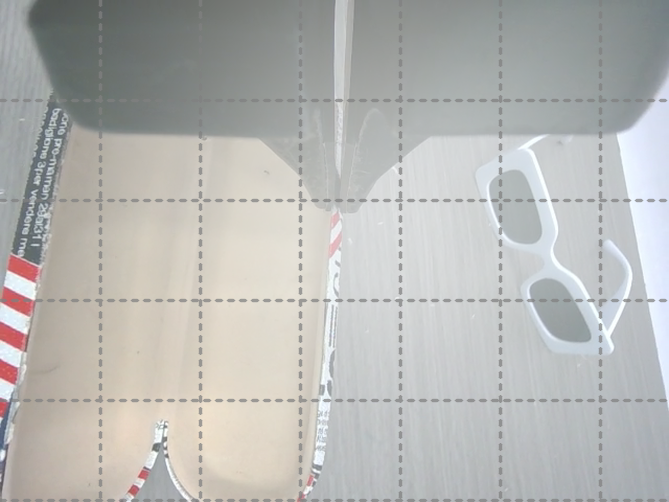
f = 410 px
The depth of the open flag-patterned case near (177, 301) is 15.9 centimeters.
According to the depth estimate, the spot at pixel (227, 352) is 16.0 centimeters from the camera.
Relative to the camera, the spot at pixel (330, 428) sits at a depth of 19.0 centimeters.
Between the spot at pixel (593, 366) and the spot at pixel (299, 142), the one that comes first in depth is the spot at pixel (299, 142).
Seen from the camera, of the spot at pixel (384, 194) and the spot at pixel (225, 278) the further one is the spot at pixel (384, 194).
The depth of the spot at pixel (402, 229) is 24.0 centimeters.
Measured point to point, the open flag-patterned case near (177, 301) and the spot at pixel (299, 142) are 10.1 centimeters apart.
